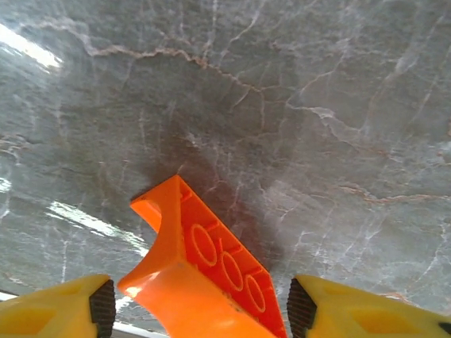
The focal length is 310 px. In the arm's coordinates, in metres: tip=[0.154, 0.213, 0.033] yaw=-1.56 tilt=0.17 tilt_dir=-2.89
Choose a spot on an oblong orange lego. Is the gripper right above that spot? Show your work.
Oblong orange lego: pixel (201, 283)
Spot straight below the gripper: (201, 288)
Error right in the picture: about 0.000 m
Error up in the picture: about 0.017 m
Picture right, in the arm's axes = (cos(yaw), sin(yaw)) = (cos(-1.56), sin(-1.56)) = (0.011, -1.000)
Picture up, in the arm's axes = (-sin(yaw), cos(yaw)) = (1.000, 0.011)
Move = error right * picture right + error up * picture up = 0.000 * (0.011, -1.000) + 0.017 * (1.000, 0.011) = (0.017, 0.000) m
Goal = tip + move = (0.154, 0.213) + (0.017, 0.000) = (0.171, 0.213) m
Length of the move = sqrt(0.017^2 + 0.000^2) = 0.017 m
Lined up (within 0.02 m)? 0.017 < 0.02, so yes
